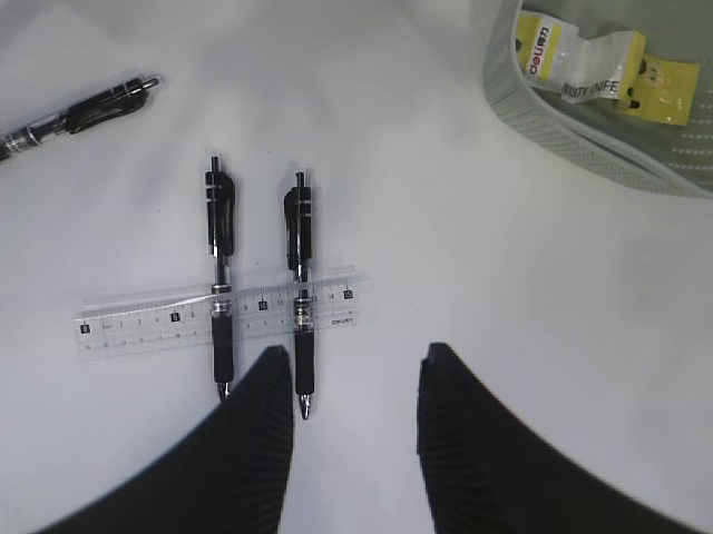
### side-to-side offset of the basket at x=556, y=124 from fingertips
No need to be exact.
right by 10 centimetres

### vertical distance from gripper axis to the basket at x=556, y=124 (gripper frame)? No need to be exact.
up by 2 centimetres

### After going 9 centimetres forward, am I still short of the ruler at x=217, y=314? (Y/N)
Y

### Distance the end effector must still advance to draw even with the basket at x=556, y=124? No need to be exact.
about 15 centimetres

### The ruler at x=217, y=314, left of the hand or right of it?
left

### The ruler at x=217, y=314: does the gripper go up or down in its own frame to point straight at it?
down

